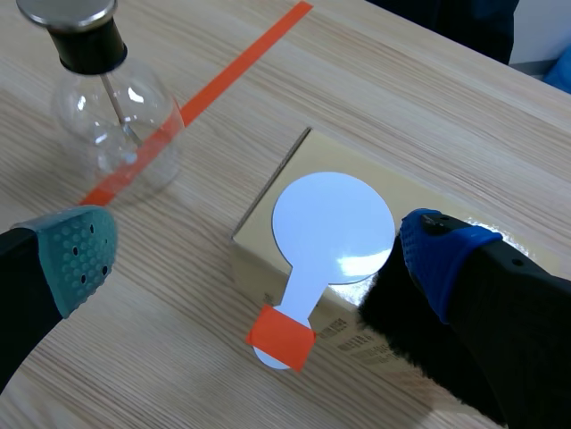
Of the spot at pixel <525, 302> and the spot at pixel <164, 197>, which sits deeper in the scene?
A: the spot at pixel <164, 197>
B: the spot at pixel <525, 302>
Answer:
A
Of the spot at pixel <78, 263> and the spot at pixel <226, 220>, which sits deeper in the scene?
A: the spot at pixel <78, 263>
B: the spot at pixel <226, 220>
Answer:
B
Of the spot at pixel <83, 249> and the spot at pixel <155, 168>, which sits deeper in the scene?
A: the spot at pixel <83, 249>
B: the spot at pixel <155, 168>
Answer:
B
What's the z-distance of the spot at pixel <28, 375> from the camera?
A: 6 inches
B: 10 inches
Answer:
B
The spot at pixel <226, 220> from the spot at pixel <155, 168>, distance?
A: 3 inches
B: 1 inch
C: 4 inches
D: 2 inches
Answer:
A
